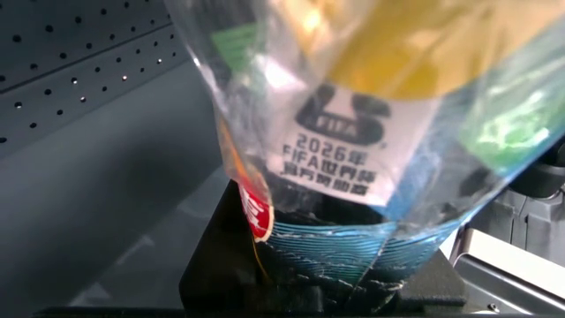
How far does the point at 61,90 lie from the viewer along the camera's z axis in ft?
0.89

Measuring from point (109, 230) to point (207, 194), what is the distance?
0.08 meters

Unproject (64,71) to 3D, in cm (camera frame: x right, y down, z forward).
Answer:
(-20.2, -8.6, 26.6)

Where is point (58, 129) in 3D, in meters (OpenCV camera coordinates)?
(-0.221, -0.034, 0.282)

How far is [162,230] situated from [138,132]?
0.12 m

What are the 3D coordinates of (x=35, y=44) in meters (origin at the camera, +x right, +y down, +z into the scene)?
(-0.205, -0.099, 0.238)

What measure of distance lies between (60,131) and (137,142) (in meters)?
0.07

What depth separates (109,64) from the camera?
0.983ft

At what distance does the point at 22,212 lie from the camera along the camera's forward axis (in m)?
0.22

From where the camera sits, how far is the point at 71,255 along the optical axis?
0.692ft

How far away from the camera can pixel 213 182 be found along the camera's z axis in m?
0.28

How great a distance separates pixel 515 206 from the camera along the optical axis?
506 millimetres

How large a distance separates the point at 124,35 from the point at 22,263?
22.6 centimetres

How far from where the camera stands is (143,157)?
0.911 ft

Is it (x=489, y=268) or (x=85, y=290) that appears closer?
(x=85, y=290)

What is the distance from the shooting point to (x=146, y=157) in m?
0.28

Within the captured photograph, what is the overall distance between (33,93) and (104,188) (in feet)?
0.35

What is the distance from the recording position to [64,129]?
28.3 centimetres

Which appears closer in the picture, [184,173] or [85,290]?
[85,290]

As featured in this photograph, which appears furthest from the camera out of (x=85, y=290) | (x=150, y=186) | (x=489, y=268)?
(x=489, y=268)

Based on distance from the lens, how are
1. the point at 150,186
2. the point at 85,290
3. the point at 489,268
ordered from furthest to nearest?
the point at 489,268
the point at 150,186
the point at 85,290

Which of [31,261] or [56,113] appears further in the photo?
[56,113]

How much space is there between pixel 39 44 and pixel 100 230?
0.17 m
